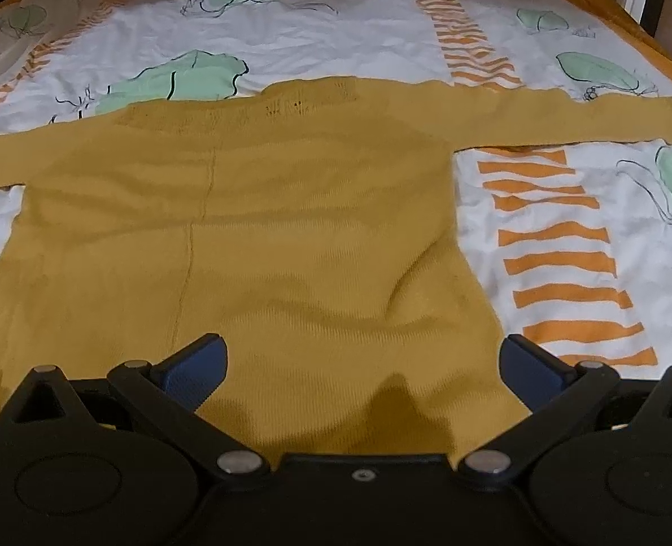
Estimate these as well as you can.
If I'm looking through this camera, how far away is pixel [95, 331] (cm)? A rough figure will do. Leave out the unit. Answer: 23
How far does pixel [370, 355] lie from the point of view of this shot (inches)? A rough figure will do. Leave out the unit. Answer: 8
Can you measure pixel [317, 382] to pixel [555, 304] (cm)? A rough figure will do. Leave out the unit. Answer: 15
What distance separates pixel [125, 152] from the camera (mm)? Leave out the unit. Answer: 362
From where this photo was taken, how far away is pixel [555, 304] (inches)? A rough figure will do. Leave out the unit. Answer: 9
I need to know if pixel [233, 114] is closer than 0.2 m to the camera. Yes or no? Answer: no
